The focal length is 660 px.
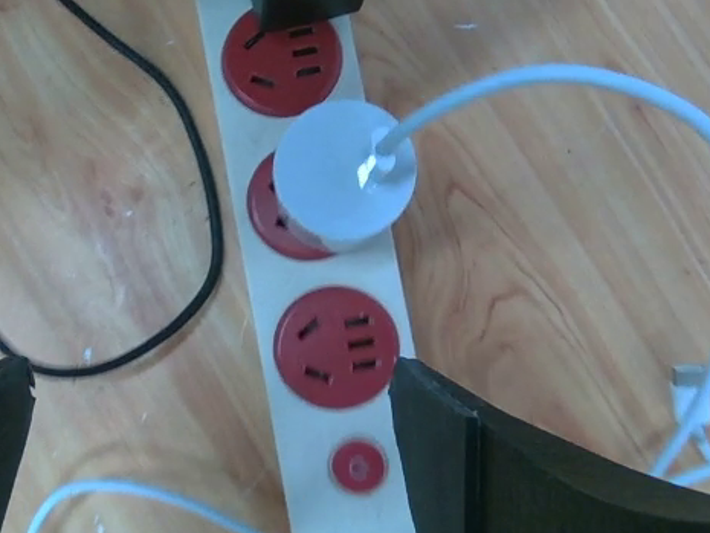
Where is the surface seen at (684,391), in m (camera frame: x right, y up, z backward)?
(0.098, -0.038, -0.217)

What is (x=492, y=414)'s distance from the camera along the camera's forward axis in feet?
0.372

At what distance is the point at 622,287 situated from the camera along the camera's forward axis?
0.777ft

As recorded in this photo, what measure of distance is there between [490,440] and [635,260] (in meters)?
0.158

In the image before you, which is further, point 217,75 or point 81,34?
point 81,34

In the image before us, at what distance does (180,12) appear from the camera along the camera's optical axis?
230mm

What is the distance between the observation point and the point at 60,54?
0.225 m

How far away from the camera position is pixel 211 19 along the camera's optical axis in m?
0.201

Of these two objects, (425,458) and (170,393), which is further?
(170,393)

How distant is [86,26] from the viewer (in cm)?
22.6

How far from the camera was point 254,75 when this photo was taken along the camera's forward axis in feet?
0.655

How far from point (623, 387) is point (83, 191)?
19.5 cm

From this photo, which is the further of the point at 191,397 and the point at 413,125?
the point at 191,397

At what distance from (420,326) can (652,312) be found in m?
0.076

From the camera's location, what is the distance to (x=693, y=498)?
3.28 inches

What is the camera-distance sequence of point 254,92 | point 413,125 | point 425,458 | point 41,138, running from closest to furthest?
point 425,458, point 413,125, point 254,92, point 41,138

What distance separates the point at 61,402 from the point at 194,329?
53 millimetres

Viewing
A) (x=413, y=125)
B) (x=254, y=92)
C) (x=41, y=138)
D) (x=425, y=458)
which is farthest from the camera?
(x=41, y=138)

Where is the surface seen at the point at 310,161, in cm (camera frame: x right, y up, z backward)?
(-1.2, 2.7, -16.8)

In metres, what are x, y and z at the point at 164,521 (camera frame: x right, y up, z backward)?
(-0.065, -0.087, -0.213)

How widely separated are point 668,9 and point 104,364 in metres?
0.227

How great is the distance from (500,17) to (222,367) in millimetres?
154

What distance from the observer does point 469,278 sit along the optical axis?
232mm
